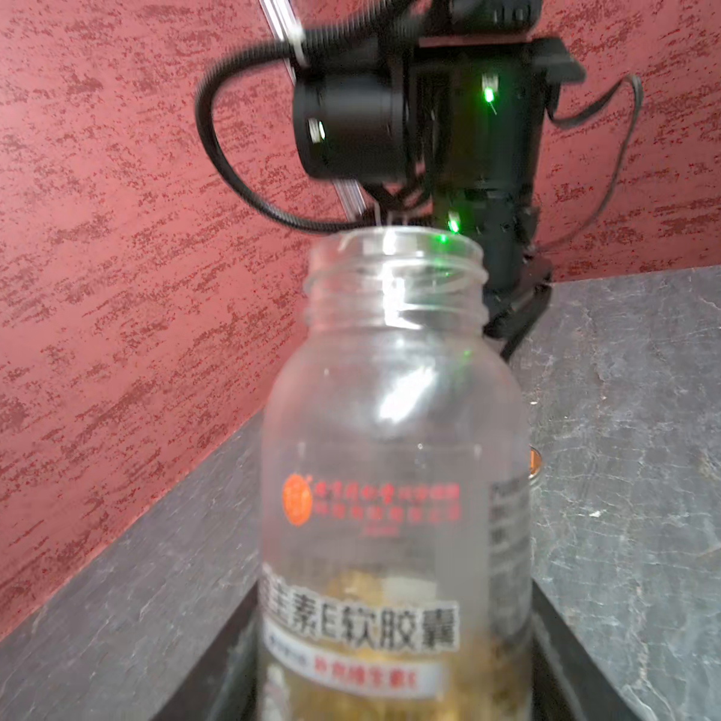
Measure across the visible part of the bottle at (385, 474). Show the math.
Physical span ≈ 4.4 cm
Edge pixels: (261, 474), (528, 474)
Apparent span = 528 − 261 = 267 px
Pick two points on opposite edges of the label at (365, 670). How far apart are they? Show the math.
Physical span ≈ 2.8 cm
Edge pixels: (264, 643), (443, 691)
Apparent span = √((443 − 264)² + (691 − 643)²) = 185 px
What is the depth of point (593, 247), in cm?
63.5
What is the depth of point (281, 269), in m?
0.727
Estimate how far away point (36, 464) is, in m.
0.478
